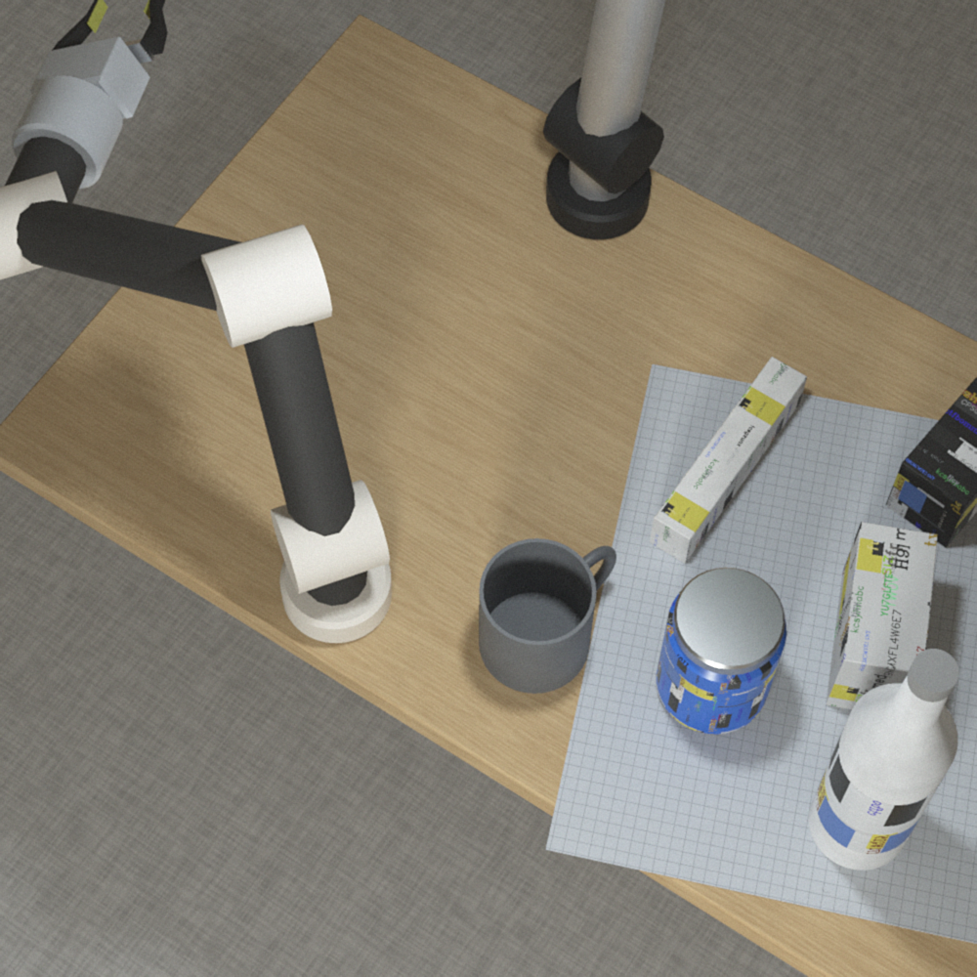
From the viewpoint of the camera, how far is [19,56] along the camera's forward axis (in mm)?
2786

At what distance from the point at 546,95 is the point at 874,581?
130.7 centimetres

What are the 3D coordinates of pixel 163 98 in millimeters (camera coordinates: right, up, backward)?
(-421, 506, -2757)

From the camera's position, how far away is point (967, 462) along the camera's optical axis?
168.0 cm

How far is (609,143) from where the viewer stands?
1.761 m

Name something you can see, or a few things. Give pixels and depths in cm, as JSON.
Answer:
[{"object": "box", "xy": [727, 460], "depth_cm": 171.3}, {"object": "jar", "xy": [720, 650], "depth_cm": 154.5}]

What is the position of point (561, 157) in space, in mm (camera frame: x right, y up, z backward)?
(64, 290, -1863)

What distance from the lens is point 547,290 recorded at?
6.040 ft

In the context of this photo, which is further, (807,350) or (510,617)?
(807,350)

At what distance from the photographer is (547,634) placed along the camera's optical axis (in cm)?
168.8

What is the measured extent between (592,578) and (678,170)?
1211mm

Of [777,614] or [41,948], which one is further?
[41,948]

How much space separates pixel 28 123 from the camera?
5.358 feet

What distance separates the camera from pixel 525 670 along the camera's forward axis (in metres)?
1.630

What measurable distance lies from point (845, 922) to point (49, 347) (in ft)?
4.494

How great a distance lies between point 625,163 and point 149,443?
0.460 m

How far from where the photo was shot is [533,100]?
2761 mm

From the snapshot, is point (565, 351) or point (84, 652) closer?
point (565, 351)
